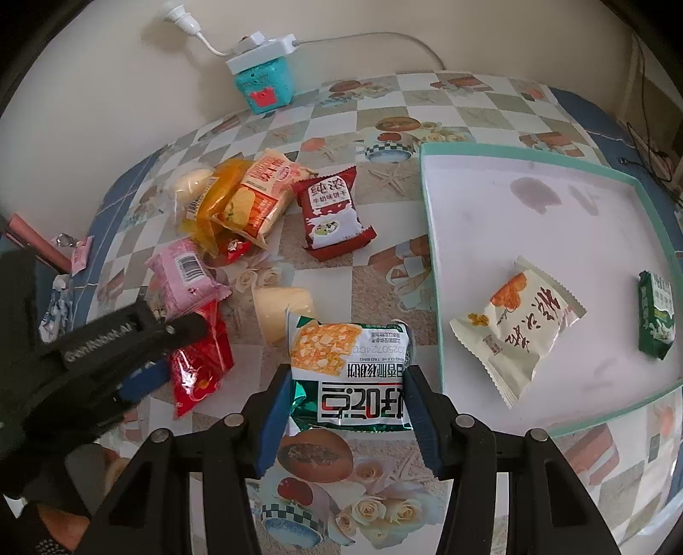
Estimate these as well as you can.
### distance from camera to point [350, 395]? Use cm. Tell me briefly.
The estimated depth of point [350, 395] from the camera is 11.0 cm.

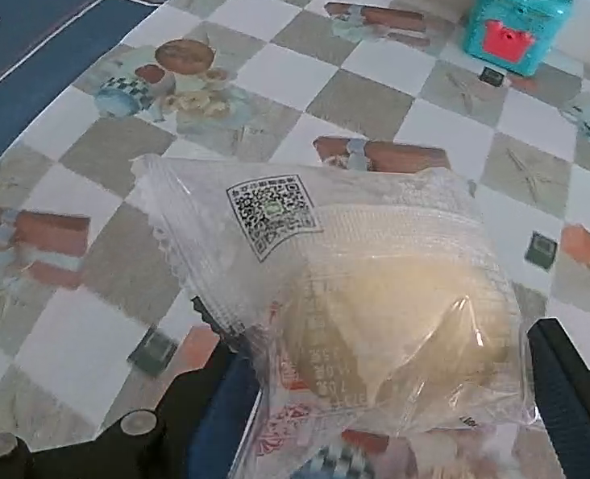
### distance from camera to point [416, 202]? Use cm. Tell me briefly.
The estimated depth of point [416, 202] from the camera is 10.7 cm.

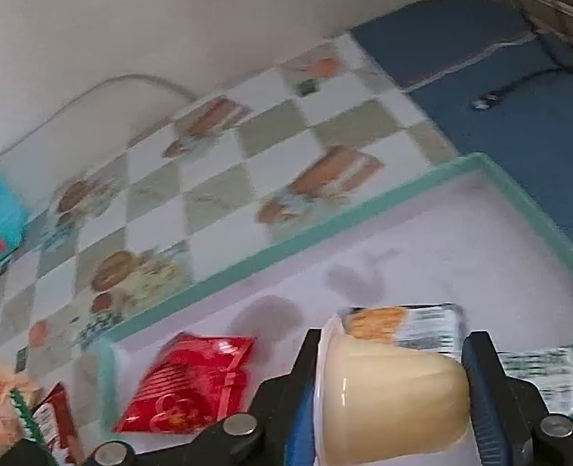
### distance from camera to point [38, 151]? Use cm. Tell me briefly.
The estimated depth of point [38, 151] from the camera is 49.9 cm.

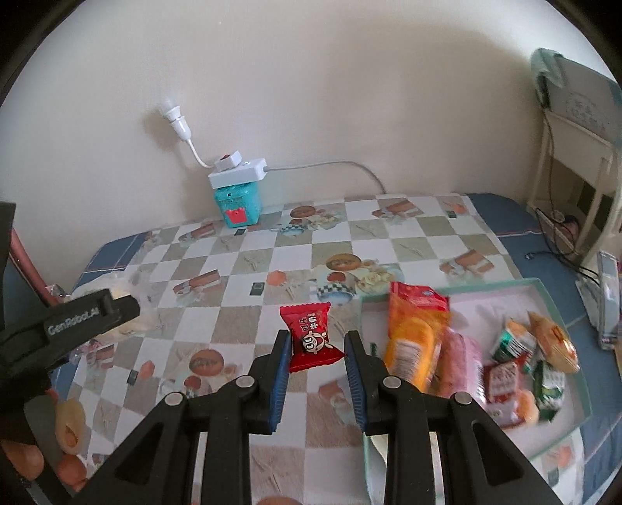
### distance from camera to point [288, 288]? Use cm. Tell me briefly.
The estimated depth of point [288, 288] from the camera is 34.4 cm.

